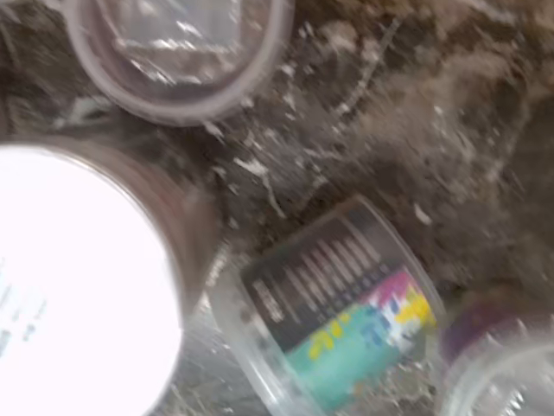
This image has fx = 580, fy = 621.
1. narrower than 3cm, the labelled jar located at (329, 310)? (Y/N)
N.
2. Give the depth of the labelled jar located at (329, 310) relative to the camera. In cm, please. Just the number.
19.5
